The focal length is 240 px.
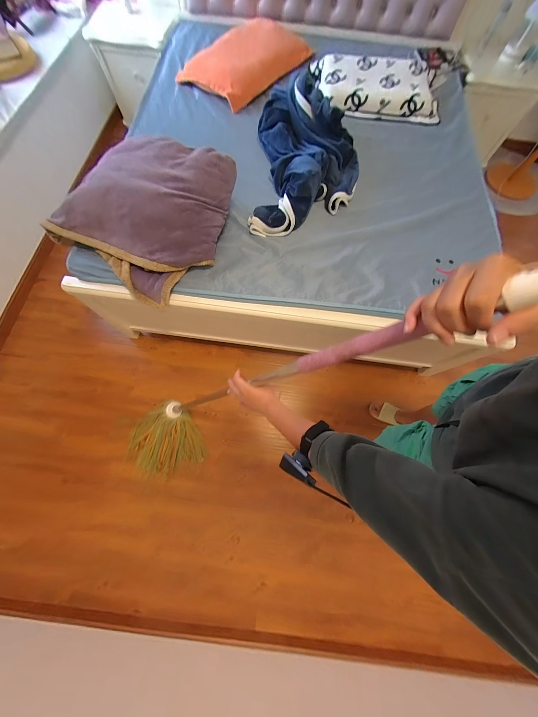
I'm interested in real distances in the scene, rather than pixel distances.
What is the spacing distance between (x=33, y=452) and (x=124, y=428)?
429 millimetres

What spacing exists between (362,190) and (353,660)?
6.557ft

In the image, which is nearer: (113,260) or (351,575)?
(113,260)

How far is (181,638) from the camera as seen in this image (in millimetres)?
912

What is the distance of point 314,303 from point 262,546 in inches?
42.79

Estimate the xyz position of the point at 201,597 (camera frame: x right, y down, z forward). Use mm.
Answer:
(-277, 986, 984)

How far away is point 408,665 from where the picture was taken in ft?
3.063

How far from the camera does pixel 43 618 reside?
923 millimetres

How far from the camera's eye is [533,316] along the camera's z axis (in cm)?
21.3

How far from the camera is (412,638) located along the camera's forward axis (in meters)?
0.987

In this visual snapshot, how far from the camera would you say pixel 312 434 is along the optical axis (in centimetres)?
44.3

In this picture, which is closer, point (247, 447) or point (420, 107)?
point (247, 447)

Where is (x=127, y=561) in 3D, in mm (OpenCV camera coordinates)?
(-607, 872, 1022)

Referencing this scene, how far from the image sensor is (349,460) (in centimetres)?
35.2

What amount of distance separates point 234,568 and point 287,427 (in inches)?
37.52

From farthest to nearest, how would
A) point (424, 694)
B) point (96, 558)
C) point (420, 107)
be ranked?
point (420, 107) > point (96, 558) > point (424, 694)

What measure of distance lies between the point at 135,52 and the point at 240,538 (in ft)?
10.243

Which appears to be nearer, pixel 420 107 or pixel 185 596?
pixel 185 596

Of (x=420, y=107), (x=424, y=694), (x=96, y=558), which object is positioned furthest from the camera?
(x=420, y=107)

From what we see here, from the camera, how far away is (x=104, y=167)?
84.0 cm

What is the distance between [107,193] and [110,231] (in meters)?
0.127

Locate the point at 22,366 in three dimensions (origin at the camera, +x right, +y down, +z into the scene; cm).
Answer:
(-135.5, 4.3, 131.0)

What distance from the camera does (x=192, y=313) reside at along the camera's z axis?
3.532 ft
